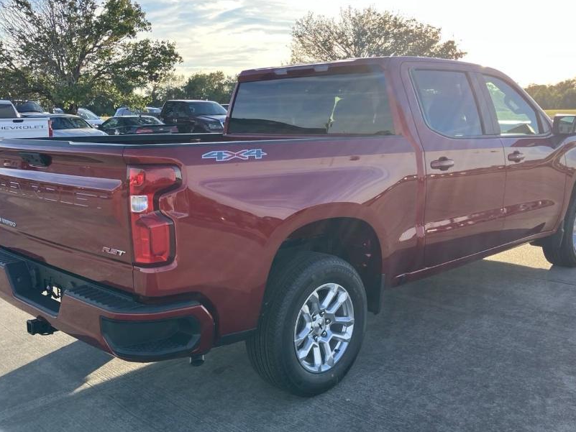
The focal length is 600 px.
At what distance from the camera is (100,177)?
2.81 m

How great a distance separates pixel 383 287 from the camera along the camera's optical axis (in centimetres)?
394

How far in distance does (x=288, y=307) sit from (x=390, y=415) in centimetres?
83

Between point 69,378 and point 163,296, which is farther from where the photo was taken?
point 69,378

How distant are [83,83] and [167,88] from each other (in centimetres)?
4421

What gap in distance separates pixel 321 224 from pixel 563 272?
11.7 feet

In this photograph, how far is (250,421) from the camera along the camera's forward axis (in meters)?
3.21

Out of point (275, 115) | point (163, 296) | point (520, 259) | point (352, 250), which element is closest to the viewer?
point (163, 296)

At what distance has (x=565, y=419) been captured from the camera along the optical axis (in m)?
3.17

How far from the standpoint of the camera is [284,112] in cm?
469

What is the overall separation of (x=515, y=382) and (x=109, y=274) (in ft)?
8.09

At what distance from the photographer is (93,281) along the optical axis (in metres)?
3.01

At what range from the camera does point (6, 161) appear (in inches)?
143

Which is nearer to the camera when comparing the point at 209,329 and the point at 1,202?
the point at 209,329

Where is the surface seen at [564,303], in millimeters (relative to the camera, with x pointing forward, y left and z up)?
(5010, -2318, -736)

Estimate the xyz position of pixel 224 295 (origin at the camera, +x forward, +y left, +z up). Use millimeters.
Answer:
(2937, 316, -391)

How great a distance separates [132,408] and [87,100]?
2602 centimetres

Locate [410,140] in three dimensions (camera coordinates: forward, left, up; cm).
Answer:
(396, -81, 49)

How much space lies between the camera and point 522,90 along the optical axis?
526cm

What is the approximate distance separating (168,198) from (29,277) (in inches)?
55.0

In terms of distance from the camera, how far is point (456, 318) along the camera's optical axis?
4.73 meters

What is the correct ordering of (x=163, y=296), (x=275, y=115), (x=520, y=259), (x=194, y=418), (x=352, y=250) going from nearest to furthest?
(x=163, y=296) → (x=194, y=418) → (x=352, y=250) → (x=275, y=115) → (x=520, y=259)
